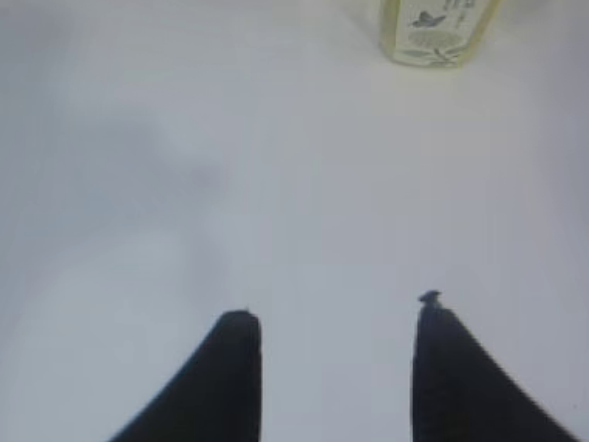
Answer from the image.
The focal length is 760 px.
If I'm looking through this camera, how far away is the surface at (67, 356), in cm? The surface at (67, 356) sits about 44.0 centimeters away.
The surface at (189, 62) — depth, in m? 0.465 meters.
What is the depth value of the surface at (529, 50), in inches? 17.9 inches, roughly.
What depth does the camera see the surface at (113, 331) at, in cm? It's 44.1 centimeters away.
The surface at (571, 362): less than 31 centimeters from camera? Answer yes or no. no
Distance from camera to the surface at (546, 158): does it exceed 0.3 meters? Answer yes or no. yes
